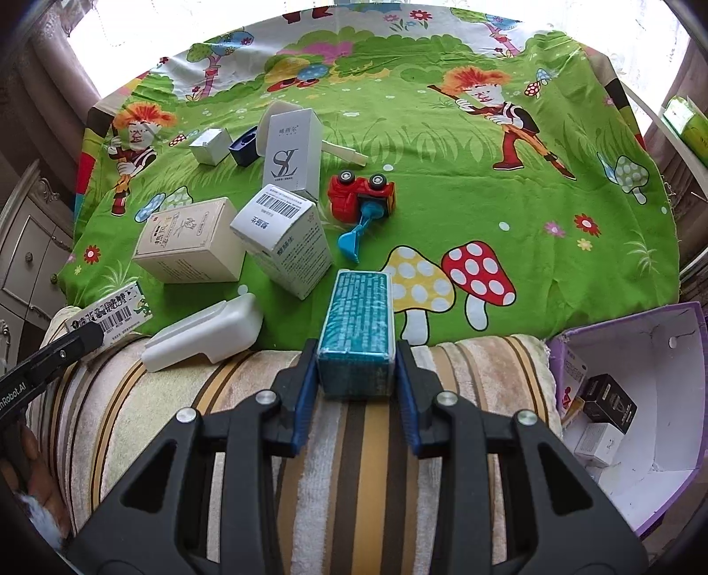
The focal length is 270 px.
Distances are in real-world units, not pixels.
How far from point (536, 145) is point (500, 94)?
12.7 centimetres

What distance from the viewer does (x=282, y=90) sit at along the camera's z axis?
38.4 centimetres

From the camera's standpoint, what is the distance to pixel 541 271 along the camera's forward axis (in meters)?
0.185

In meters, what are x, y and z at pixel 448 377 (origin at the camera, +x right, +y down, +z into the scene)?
(0.043, 0.049, 0.121)

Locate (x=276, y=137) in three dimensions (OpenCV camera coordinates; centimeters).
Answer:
(-7.3, -12.2, 21.2)

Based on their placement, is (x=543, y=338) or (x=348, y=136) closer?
(x=543, y=338)

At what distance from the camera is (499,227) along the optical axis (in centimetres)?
21.0

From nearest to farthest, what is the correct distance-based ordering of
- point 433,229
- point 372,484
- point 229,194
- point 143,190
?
point 372,484
point 433,229
point 229,194
point 143,190

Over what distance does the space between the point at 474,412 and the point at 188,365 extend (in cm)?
15.2

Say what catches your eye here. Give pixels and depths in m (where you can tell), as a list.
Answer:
- purple bin (690, 354)
- teal box (359, 323): 0.116 m
- red toy truck (360, 194): 0.203 m

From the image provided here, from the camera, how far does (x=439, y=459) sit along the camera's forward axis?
86mm

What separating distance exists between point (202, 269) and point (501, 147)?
33.1cm

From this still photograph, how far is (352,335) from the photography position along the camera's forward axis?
0.110 metres

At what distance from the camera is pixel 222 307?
15.4 cm

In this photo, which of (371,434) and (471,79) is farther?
(471,79)

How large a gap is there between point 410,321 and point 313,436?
0.108m

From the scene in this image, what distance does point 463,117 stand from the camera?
0.293m

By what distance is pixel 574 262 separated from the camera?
18.2cm
